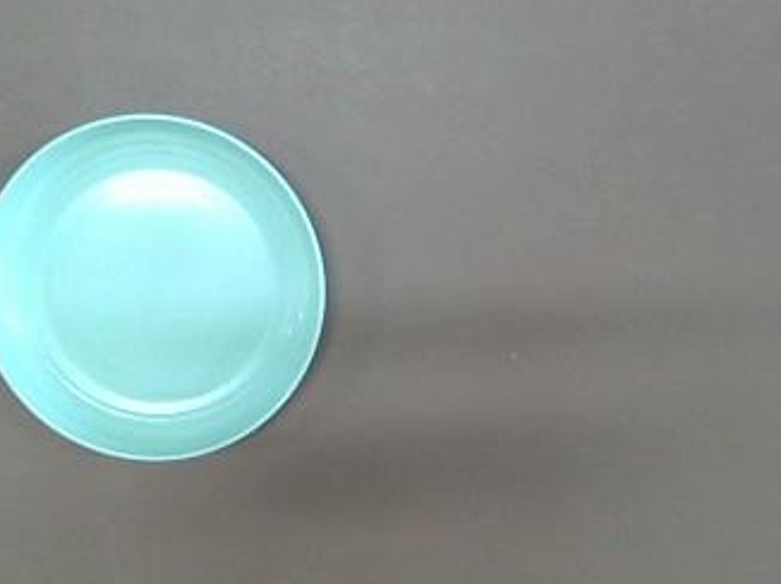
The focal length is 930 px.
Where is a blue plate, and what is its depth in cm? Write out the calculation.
Pixel: (147, 269)
Opposite edges: (150, 116), (150, 458)
Apparent span = 458 − 116 = 342 px
True span ≈ 19.7 cm
Depth = focal length × true span / apparent span = 930 × 19.7 / 342 = 53.6 cm
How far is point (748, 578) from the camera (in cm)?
56.2
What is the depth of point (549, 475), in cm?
55.8
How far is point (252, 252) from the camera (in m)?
0.541
